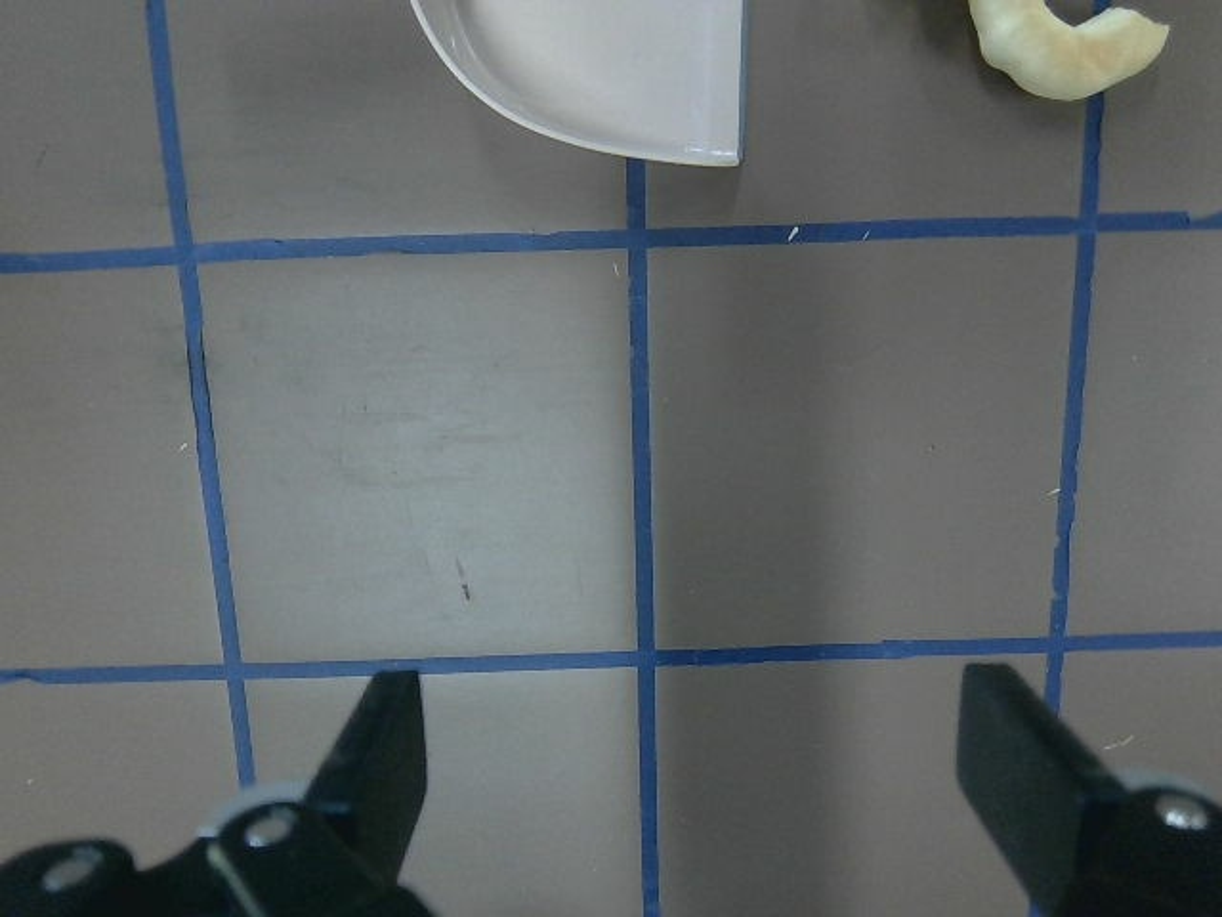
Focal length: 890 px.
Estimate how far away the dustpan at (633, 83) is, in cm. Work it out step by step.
Actual span ≈ 14.0 cm
Edge pixels: (463, 83), (741, 83)
Span in the image = 741 - 463 = 278 px
Depth = focal length × actual span / span in the image = 890 × 14.0 / 278 = 44.8 cm
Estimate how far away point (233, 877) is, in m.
0.090
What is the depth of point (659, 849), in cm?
54.1
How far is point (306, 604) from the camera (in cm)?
50.9
